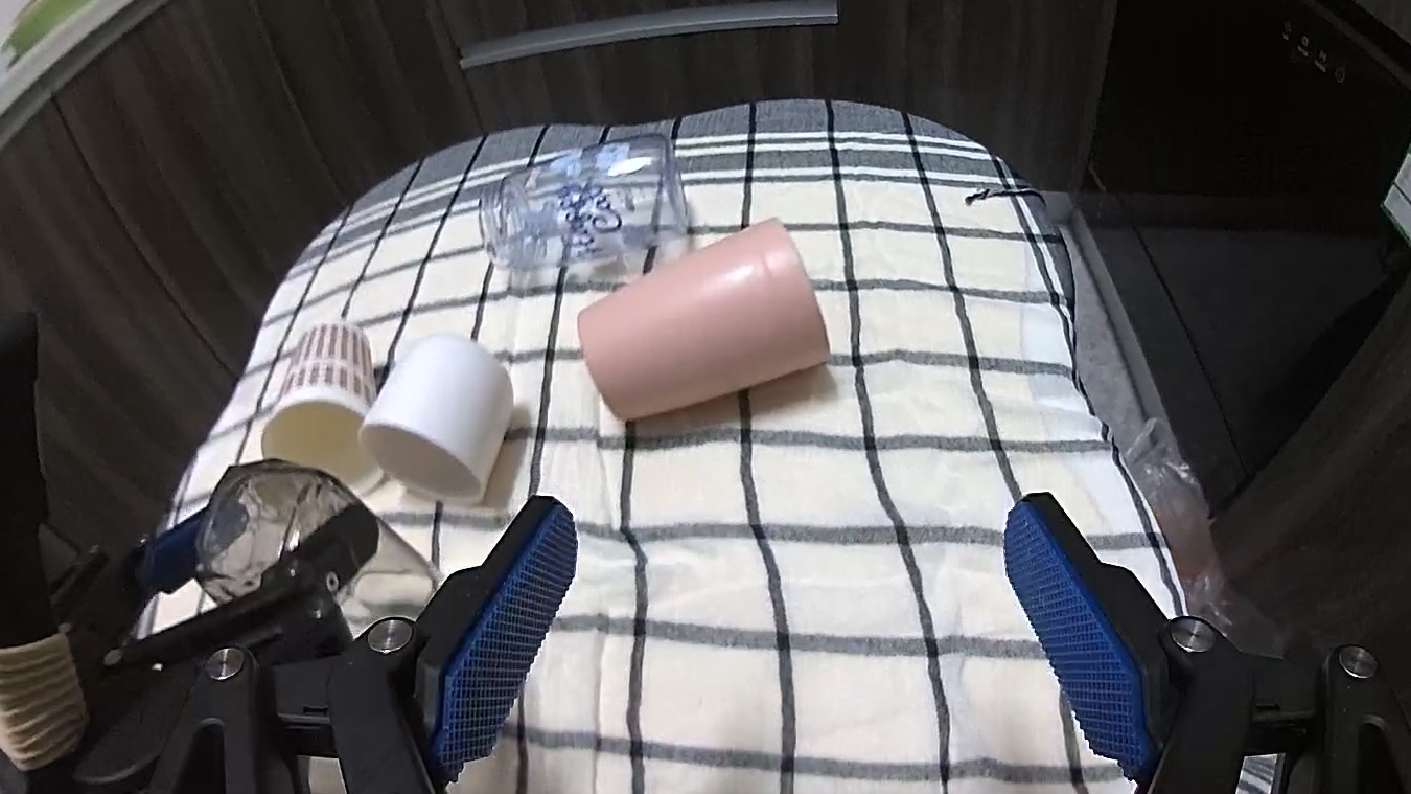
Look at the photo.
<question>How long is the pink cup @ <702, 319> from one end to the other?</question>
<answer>Approximately 10.5 centimeters</answer>
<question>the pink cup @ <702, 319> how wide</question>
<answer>Approximately 6.7 centimeters</answer>
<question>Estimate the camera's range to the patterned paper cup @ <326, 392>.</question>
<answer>Approximately 25.4 centimeters</answer>
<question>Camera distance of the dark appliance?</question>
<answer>Approximately 40.8 centimeters</answer>
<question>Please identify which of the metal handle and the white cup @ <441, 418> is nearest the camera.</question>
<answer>The white cup</answer>
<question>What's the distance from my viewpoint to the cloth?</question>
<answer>Approximately 26.1 centimeters</answer>
